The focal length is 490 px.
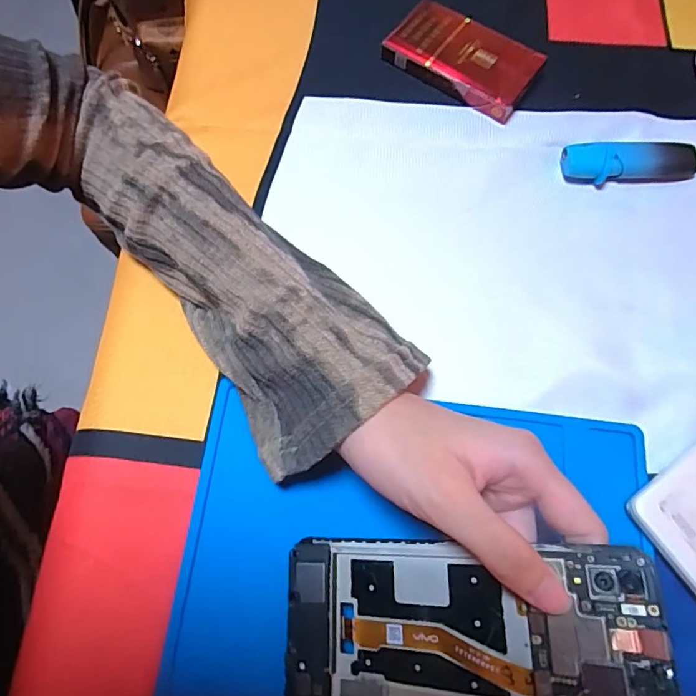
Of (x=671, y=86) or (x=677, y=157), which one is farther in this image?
(x=671, y=86)

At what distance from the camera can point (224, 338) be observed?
0.26 metres

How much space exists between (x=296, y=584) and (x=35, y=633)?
142mm

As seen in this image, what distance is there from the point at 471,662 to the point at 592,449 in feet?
0.41

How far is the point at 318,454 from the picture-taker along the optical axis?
0.722 feet

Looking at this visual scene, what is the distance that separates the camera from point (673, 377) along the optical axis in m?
0.27

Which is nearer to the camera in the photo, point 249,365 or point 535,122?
point 249,365

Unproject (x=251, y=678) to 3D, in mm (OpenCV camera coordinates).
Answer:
(-47, 159, 237)

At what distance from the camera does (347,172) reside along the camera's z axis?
1.058 ft

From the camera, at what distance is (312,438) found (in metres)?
0.22

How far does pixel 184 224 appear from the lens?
24.7cm

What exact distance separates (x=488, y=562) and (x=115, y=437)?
0.20 metres

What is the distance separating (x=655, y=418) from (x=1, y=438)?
47.9 centimetres

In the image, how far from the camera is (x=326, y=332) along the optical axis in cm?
22.3

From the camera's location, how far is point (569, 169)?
311mm

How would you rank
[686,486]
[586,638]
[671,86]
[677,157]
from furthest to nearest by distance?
[671,86]
[677,157]
[686,486]
[586,638]

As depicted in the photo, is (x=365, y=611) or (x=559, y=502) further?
(x=365, y=611)

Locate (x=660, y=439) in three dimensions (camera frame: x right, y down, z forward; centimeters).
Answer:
(16.5, 4.9, 26.1)

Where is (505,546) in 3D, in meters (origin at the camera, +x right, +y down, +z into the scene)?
(0.057, 0.071, 0.177)

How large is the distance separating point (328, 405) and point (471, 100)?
0.24 m

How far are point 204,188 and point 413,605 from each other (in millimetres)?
221

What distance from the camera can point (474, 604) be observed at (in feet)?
0.65

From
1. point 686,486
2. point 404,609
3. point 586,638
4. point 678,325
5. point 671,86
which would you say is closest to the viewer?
point 586,638
